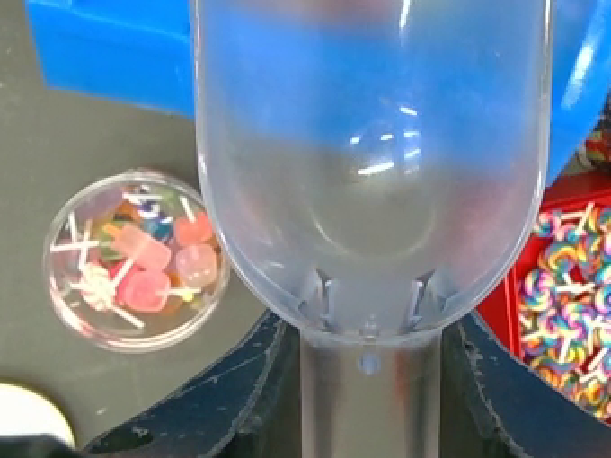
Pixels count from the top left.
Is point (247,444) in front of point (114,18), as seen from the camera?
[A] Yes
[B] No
[A]
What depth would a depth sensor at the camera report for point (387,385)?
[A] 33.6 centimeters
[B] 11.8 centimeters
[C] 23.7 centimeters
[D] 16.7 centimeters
[B]
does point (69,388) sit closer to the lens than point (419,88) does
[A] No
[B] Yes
[A]
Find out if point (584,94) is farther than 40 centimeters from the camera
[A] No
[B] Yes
[A]
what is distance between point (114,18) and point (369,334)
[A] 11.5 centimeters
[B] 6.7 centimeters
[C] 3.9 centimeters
[A]
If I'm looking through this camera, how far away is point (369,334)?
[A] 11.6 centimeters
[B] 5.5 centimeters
[A]
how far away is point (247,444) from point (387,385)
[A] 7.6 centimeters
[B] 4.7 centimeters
[B]
